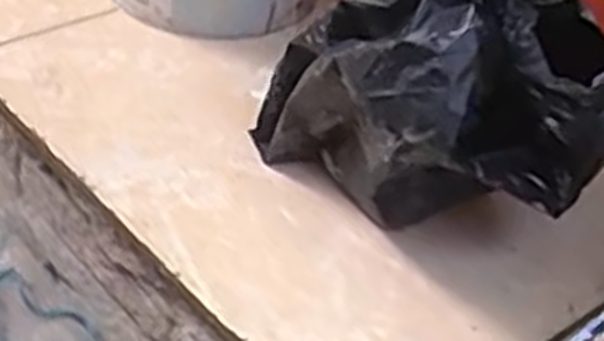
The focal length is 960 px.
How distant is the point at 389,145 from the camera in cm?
49.3

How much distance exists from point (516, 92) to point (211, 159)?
0.626 feet

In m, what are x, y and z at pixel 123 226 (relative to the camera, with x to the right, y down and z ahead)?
(-0.102, 0.032, 0.548)

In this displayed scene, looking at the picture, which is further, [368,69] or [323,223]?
[323,223]

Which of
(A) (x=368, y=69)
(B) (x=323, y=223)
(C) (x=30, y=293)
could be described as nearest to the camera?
(A) (x=368, y=69)

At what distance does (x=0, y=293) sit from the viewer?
0.650 meters

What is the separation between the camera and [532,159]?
1.748 feet

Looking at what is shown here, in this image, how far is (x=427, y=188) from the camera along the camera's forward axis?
21.01 inches

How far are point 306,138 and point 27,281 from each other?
234 mm

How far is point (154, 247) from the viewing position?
1.755 ft

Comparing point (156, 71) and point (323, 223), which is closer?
point (323, 223)

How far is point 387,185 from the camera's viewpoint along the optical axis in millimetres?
513

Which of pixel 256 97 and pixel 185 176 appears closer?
pixel 185 176

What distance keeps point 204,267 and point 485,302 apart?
0.496ft

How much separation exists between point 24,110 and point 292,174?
0.179 m

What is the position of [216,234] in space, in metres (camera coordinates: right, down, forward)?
(-0.049, 0.036, 0.552)

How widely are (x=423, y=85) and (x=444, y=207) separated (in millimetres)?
119

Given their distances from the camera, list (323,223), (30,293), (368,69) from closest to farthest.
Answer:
(368,69) → (323,223) → (30,293)

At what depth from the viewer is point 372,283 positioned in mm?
540

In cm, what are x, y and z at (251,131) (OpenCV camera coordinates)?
(-3.3, -2.5, 62.1)

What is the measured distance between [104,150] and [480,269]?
0.759ft

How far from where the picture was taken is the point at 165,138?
2.016 ft

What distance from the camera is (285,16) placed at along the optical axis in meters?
0.738
